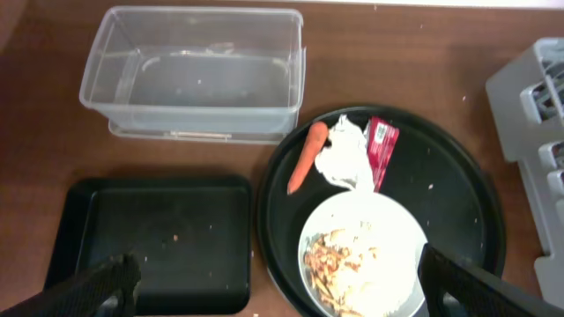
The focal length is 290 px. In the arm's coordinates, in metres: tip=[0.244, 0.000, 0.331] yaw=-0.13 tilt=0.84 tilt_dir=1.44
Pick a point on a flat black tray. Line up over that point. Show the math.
Flat black tray: pixel (158, 242)
Spot straight below the gripper: (281, 270)
Gap right in the image ≈ -0.186 m
Gap up in the image ≈ 0.038 m
Image right, in the arm's axes = (cos(yaw), sin(yaw)) = (cos(-0.13), sin(-0.13)) = (0.992, -0.130)
Image up, in the arm's axes = (-sin(yaw), cos(yaw)) = (0.130, 0.992)
Move = gap right · image right + gap up · image up = -0.186 · (0.992, -0.130) + 0.038 · (0.130, 0.992) = (-0.180, 0.062) m
New position = tip + move = (0.244, 0.000) + (-0.180, 0.062) = (0.064, 0.062) m
Length of the move = √((-0.180)² + 0.062²) = 0.190 m
Lined up to begin with (within 0.02 m)? 0.190 ≥ 0.02, so no
